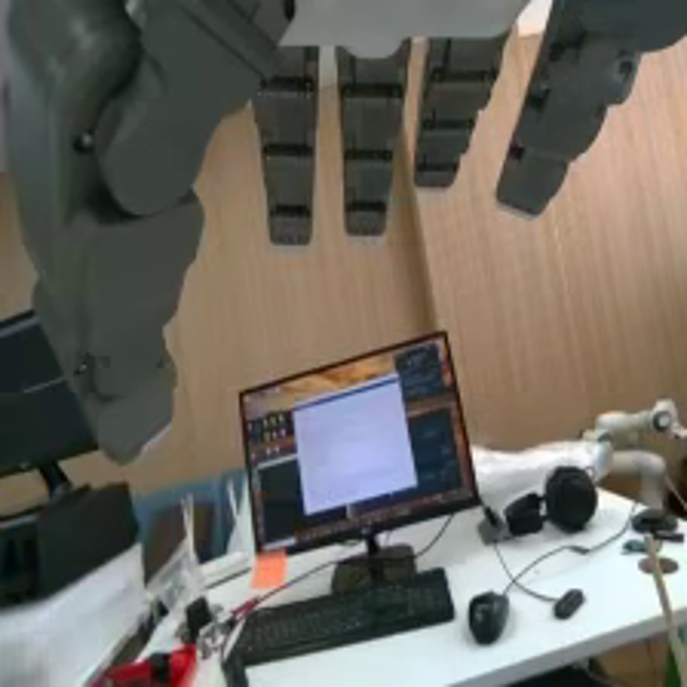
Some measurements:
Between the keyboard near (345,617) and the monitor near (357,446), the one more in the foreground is the keyboard.
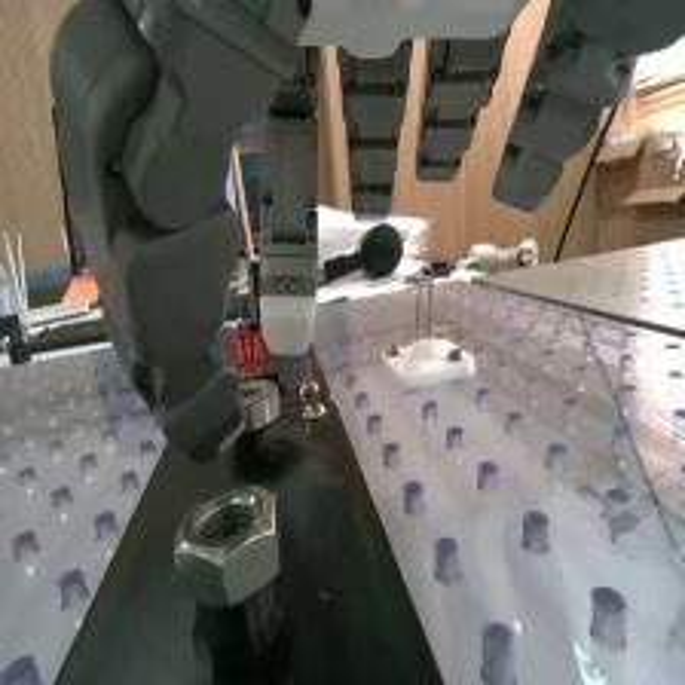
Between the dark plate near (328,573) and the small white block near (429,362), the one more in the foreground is the dark plate.
